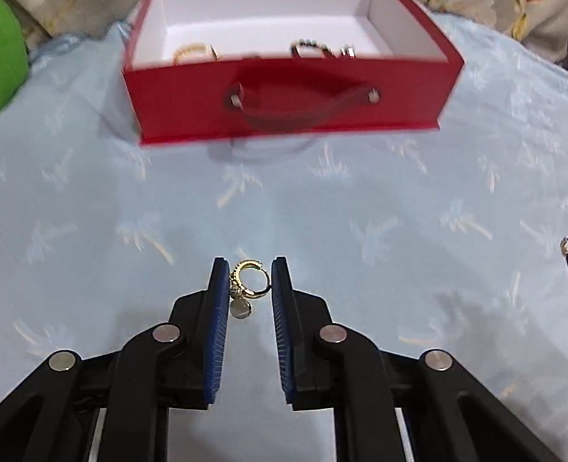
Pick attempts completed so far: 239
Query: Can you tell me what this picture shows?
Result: A black two-fingered gripper is at a gold-coloured ring over a pale blue patterned cloth, with a red and white box behind it.
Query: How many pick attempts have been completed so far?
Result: 239 pick attempts
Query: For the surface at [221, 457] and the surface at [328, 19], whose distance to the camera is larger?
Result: The farther one is the surface at [328, 19].
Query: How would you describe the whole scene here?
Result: A black gripper reaches in from the bottom of the view, with a small gold-coloured ring between its fingertips. Beyond it, a red box with a white inside and a handle on its front sits on a pale blue cloth with a light printed pattern. A few small pieces that look like jewellery are inside the box, and part of something green shows at the left edge.
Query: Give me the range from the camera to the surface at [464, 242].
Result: The camera is 10.4in from the surface at [464, 242].
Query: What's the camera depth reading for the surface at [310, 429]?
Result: Close to 7.0in.
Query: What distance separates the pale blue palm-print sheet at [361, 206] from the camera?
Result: That's 11.1in.
